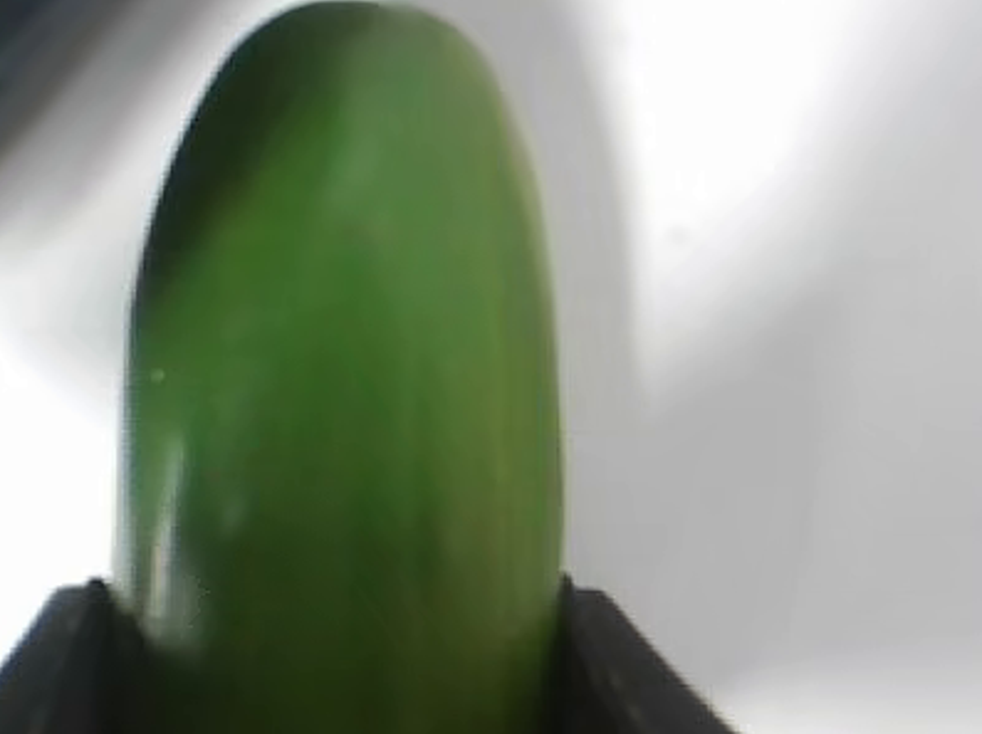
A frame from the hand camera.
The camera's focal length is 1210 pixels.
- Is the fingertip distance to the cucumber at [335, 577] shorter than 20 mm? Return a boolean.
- false
